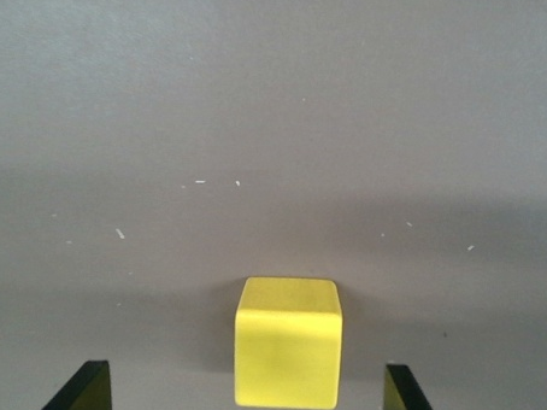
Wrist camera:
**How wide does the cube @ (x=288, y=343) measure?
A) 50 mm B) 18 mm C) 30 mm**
A

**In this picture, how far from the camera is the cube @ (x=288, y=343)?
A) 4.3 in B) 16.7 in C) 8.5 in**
C

